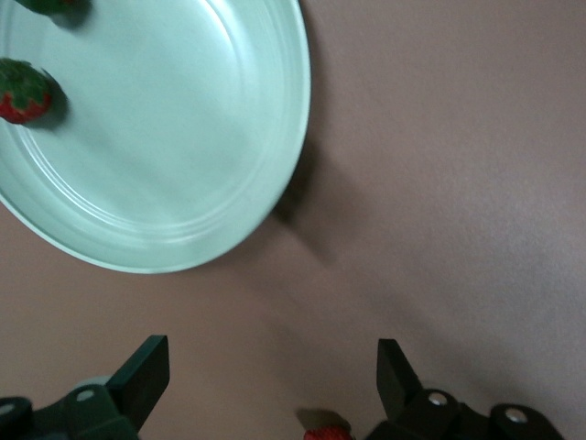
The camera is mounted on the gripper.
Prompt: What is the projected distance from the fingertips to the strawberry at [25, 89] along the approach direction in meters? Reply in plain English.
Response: The gripper's remaining advance to be level with the strawberry at [25, 89] is 0.031 m.

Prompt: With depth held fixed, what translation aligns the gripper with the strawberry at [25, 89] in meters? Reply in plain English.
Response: The in-plane displacement between the gripper axis and the strawberry at [25, 89] amounts to 0.131 m to the left and 0.130 m up.

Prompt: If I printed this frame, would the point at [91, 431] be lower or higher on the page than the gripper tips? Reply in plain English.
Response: In the frame, the point at [91, 431] appears lower than the gripper tips.

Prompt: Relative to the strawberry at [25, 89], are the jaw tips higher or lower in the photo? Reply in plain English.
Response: The jaw tips are lower in the photo.

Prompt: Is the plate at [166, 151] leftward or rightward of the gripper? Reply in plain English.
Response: To reach the plate at [166, 151], the hand has to go left.

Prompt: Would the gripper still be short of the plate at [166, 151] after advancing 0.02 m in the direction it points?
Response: yes

